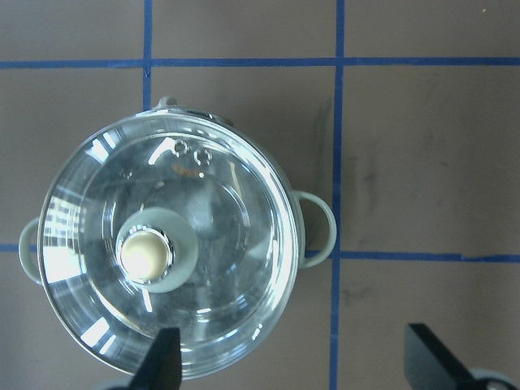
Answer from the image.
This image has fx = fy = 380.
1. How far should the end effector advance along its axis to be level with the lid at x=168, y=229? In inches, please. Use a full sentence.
Depth-wise, along the approach, the lid at x=168, y=229 lies in front of the fingers by 5.5 in.
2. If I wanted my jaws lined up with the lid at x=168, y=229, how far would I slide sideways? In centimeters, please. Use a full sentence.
I need to move sideways to line up with the lid at x=168, y=229, and the move is 8.6 cm to the left.
